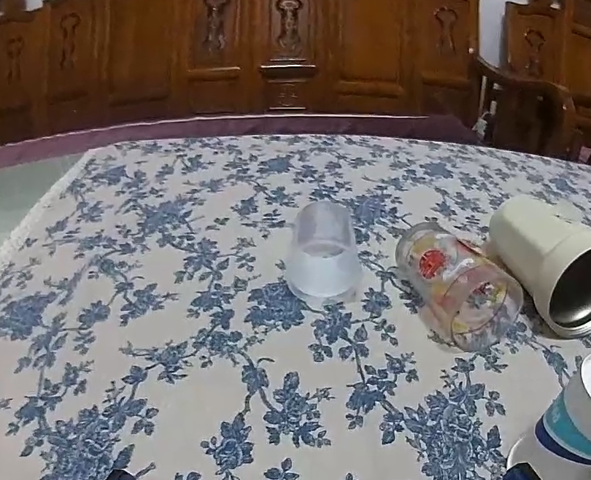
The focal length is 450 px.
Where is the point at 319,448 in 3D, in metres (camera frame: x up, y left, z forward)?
(-0.120, -0.014, 0.240)

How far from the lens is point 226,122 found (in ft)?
4.108

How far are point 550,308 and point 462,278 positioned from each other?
0.099m

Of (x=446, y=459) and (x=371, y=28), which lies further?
(x=371, y=28)

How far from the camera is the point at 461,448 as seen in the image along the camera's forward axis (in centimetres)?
23.7

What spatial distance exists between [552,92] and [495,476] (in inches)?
35.61

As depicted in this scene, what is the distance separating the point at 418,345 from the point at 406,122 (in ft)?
3.481

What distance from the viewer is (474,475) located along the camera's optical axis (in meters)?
0.220

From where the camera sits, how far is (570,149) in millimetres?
834

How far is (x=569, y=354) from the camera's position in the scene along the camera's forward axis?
1.013ft

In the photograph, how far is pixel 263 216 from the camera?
19.28 inches

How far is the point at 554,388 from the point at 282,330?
0.211m

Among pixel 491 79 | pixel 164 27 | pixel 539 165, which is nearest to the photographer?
pixel 539 165

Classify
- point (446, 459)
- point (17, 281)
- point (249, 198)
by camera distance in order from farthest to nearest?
1. point (249, 198)
2. point (17, 281)
3. point (446, 459)

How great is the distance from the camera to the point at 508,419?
0.840 ft

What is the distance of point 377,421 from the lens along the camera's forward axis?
255mm

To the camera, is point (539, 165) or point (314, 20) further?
point (314, 20)

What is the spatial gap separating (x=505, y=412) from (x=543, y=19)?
152.4 cm

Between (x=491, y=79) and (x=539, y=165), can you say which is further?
(x=491, y=79)

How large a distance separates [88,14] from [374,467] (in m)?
1.538

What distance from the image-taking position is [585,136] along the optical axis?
952 mm

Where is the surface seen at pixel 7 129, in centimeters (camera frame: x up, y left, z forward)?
(44.9, 100.1, 132.2)

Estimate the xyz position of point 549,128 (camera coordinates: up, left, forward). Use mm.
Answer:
(280, -554, 875)
